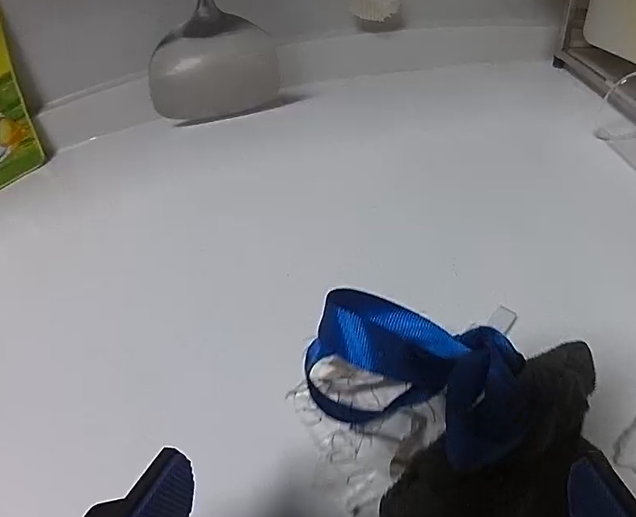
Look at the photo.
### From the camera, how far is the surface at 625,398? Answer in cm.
18.9 cm.

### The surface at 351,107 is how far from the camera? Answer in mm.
380 mm.

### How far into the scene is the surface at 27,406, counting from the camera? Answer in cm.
21.2 cm.

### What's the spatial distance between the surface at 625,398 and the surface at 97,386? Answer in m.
0.251 m.

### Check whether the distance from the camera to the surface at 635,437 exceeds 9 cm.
Yes.

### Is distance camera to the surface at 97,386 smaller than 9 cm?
No.

